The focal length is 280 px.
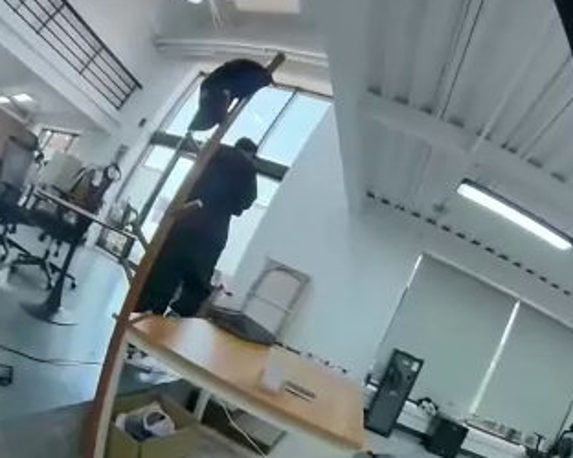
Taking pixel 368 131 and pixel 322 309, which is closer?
pixel 368 131

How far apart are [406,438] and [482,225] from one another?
2.992m

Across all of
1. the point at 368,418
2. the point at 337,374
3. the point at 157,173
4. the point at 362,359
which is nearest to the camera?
the point at 337,374

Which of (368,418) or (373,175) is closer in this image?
(368,418)

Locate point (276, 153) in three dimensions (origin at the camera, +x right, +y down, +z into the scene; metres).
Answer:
(-0.202, -1.352, 5.258)

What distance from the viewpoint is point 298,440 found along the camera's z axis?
1.827 meters

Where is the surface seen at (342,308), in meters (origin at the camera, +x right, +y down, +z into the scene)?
(0.753, 1.083, 3.701)

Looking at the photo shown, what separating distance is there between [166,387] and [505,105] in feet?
9.564

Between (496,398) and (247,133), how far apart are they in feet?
20.515

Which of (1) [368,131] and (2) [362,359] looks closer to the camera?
(1) [368,131]

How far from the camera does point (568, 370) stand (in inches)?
91.40

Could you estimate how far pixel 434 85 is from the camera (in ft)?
6.300

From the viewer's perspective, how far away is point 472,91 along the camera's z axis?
1721 mm

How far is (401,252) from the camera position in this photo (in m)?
3.729

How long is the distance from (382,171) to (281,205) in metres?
1.707

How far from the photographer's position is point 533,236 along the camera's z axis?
94.54 inches

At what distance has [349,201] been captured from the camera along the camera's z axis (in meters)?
3.964

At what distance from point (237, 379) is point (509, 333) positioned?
3.972m

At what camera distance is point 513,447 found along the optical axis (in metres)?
2.140

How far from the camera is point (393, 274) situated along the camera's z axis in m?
3.660

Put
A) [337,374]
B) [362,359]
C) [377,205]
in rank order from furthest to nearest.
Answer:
[377,205]
[362,359]
[337,374]

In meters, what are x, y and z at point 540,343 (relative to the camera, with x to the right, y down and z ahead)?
(3.628, 1.454, 2.649)

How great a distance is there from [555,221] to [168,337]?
328.2 centimetres
